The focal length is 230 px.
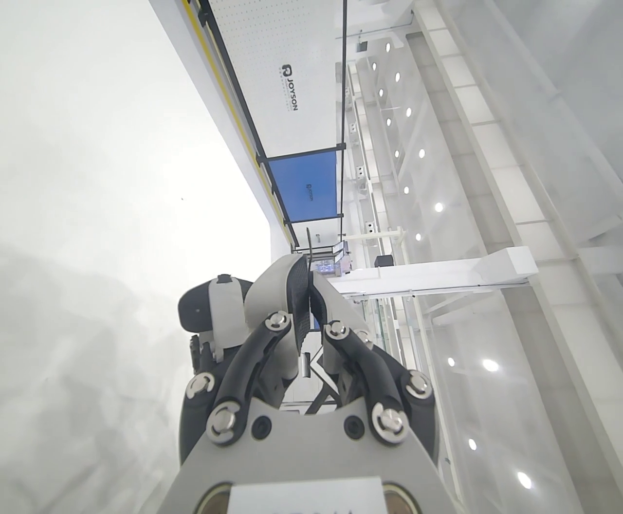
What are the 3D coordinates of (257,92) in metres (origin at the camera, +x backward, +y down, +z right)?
(-1.890, -1.563, -0.452)

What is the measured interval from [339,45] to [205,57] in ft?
3.294

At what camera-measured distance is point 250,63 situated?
1716 mm

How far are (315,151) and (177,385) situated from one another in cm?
260.9

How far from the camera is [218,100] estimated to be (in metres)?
1.682

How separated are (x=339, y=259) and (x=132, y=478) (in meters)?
4.010

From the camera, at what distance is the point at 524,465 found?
119.09 inches

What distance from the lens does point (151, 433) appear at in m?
0.224

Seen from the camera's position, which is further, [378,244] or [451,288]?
[378,244]

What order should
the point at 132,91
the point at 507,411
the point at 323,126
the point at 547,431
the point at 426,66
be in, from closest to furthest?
1. the point at 132,91
2. the point at 323,126
3. the point at 547,431
4. the point at 507,411
5. the point at 426,66

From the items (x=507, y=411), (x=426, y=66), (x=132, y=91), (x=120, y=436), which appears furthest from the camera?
(x=426, y=66)

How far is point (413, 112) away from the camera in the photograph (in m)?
4.811

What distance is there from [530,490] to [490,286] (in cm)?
298.9

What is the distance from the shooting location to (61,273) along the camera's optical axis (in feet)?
0.532

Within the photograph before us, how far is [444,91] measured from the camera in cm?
429.2

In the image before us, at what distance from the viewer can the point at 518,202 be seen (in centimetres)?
339.7

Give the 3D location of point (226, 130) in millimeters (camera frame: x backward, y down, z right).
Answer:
(-1786, -1160, -679)

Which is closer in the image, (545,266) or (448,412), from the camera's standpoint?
(545,266)

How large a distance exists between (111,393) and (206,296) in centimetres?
13.6

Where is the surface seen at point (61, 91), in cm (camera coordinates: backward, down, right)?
(-16.7, -14.4, -19.8)

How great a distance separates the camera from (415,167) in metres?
4.920

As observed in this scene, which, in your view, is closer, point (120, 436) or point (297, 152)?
point (120, 436)

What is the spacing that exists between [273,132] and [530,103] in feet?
12.229
